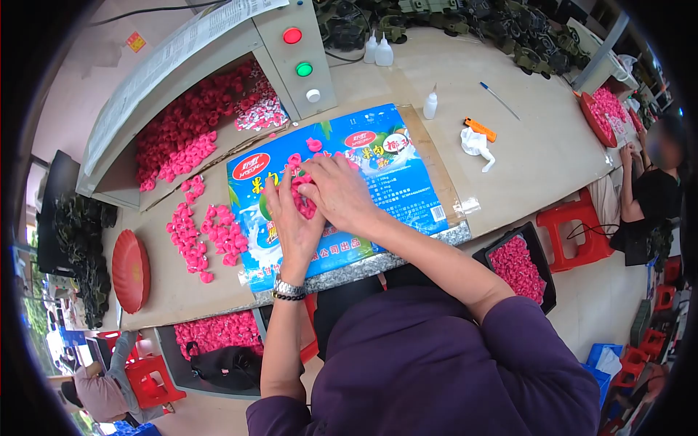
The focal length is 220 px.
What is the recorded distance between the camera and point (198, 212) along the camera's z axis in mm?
422

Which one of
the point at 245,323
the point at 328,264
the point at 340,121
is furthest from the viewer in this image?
the point at 245,323

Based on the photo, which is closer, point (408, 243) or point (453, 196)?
point (408, 243)

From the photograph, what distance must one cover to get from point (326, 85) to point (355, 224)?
0.29 metres

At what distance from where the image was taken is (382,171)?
0.41 m

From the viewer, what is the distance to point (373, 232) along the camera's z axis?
1.016ft

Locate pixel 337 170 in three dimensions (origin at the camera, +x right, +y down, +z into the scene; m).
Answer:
(-0.030, -0.090, 0.335)

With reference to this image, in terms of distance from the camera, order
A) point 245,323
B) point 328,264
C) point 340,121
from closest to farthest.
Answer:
point 328,264
point 340,121
point 245,323

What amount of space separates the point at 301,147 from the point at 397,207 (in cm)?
23.0

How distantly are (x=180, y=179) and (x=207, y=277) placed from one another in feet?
0.86

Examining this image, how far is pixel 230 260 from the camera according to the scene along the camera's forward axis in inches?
14.93

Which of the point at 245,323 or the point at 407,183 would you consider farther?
the point at 245,323

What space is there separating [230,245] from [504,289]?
492mm

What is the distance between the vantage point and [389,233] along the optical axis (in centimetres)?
30.7

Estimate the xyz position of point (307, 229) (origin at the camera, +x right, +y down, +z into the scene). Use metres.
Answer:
(-0.076, 0.002, 0.338)

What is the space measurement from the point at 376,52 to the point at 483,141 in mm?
340

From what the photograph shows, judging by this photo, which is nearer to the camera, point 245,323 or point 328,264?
point 328,264

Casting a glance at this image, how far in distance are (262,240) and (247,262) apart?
0.06m

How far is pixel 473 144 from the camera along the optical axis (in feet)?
1.27

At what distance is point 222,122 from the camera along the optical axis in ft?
1.47

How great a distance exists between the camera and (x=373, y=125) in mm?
429

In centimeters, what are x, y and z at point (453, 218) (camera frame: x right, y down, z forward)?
(17.9, -2.0, 39.0)

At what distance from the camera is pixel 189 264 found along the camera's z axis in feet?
1.21
